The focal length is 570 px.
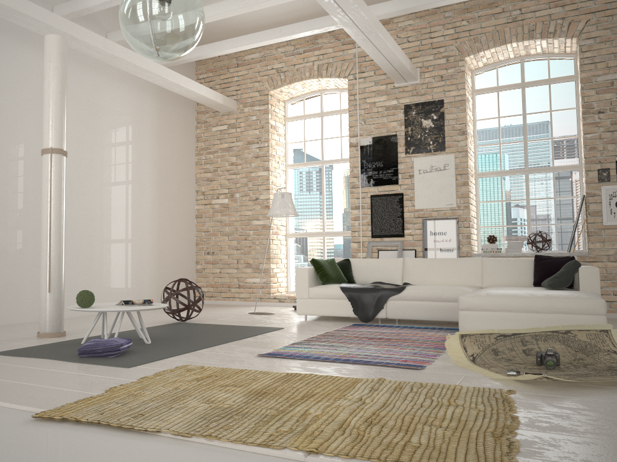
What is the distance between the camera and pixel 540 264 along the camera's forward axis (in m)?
6.83

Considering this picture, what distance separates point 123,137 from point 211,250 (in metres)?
2.69

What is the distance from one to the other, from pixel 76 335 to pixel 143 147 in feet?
13.9

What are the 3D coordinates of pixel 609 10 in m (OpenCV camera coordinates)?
(3.91, -2.91, 8.00)

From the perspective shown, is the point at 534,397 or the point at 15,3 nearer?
the point at 534,397

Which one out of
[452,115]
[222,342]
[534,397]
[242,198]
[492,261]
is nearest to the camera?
[534,397]

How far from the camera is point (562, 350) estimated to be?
4.47 m

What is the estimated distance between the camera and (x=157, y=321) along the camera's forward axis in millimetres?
7002

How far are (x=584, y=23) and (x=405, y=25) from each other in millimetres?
2394

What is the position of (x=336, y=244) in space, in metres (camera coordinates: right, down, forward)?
(0.48, 0.23, 10.06)

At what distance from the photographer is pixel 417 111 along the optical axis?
8.90m

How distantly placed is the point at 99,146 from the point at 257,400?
20.5 feet

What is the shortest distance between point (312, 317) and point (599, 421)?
5102 millimetres

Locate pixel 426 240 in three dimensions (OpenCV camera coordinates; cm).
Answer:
(173, 14, 877)

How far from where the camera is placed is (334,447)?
2.26 metres

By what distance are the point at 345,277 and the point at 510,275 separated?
197 cm

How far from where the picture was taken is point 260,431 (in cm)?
245

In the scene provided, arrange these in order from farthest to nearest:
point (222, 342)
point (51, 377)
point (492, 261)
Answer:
point (492, 261)
point (222, 342)
point (51, 377)

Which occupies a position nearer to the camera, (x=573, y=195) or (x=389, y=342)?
(x=389, y=342)

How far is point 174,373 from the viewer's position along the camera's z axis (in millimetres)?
3660

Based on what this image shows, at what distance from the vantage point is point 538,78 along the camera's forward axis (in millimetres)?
8948

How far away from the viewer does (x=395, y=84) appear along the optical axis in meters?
9.04

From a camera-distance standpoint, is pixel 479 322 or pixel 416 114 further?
pixel 416 114
